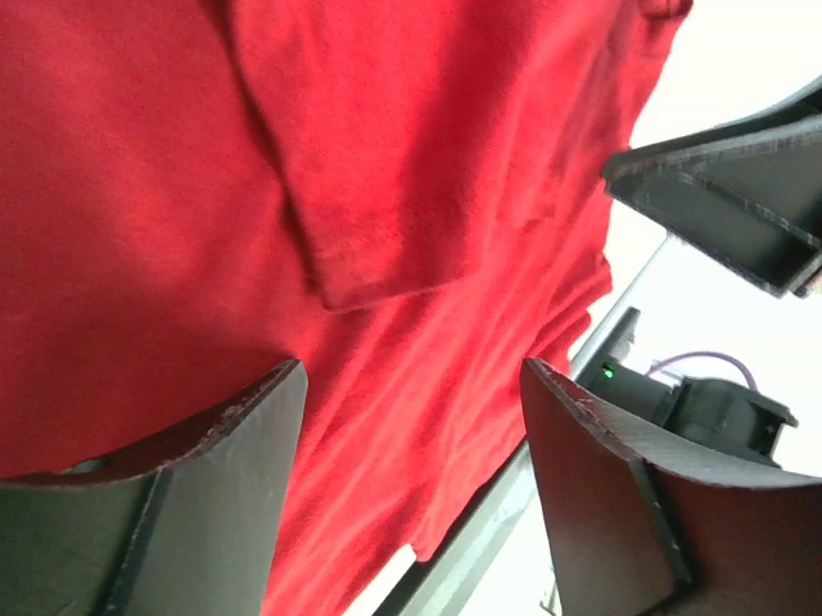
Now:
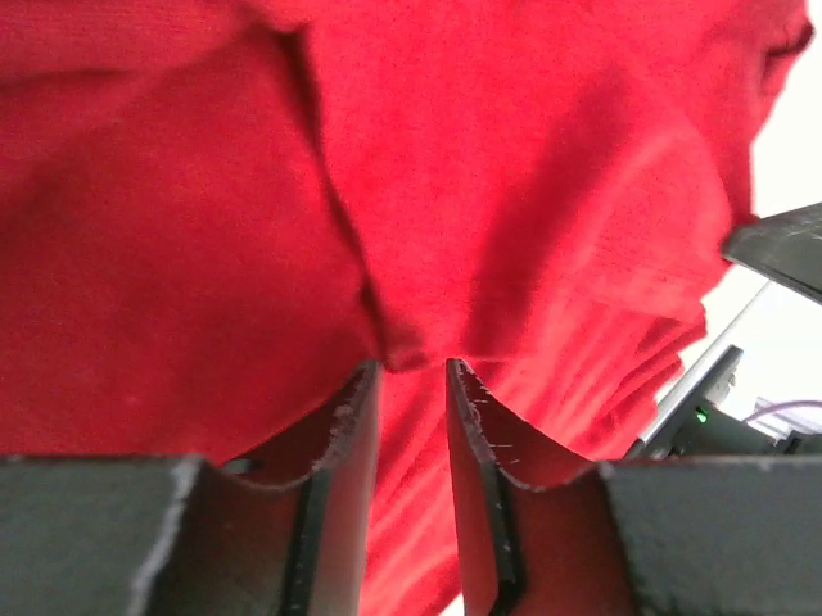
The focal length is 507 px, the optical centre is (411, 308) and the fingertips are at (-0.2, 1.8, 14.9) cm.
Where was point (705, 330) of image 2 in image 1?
[610, 285]
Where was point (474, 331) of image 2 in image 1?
[410, 262]
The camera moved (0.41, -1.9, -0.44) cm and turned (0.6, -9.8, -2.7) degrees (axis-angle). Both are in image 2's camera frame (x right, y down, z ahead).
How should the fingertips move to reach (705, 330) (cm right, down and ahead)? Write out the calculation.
Same point in image 1: (610, 285)
Lens distortion: small
Corrected for the turn = (610, 285) rotated by (-0.6, 9.8, 2.7) degrees = (719, 301)
Disparity in y = 301 - 330 = -29 px
Pixels from centre = 301 - 308 = -7 px
Depth = (focal length × move down - pixels from centre × move ahead) / disparity = (507 × (-1.9) - (-7) × (-0.44)) / (-29) = (-963.3 - 3.08) / (-29) = -966.38 / (-29) = 33.3 cm
Right of the camera ≈ 19.7 cm
Down from the camera ≈ 1.5 cm
Offset = (right, down, depth) - fingertips = (19.7, 1.5, 33.3) - (-0.2, 1.8, 14.9) = (19.9, -0.3, 18.4) cm
Between the fingers? no
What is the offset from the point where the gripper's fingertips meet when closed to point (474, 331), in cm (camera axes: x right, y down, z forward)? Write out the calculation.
Same point in image 1: (410, 262)
Lens distortion: small
Corrected for the turn = (410, 262) rotated by (-0.6, 9.8, 2.7) degrees = (500, 269)
Disparity in y = 269 - 331 = -62 px
Pixels from centre = 269 - 308 = -39 px
Depth = (focal length × move down - pixels from centre × move ahead) / disparity = (507 × (-1.9) - (-39) × (-0.44)) / (-62) = (-963.3 - 17.16) / (-62) = -980.46 / (-62) = 15.8 cm
Right of the camera = (x - centre x) × depth / focal length = (474 - 411) × 15.8 / 507 = 2.0 cm
Down from the camera = (y - centre y) × depth / focal length = (331 - 308) × 15.8 / 507 = 0.7 cm
Offset = (right, down, depth) - fingertips = (2.0, 0.7, 15.8) - (-0.2, 1.8, 14.9) = (2.2, -1.1, 0.9) cm
Between the fingers? maybe
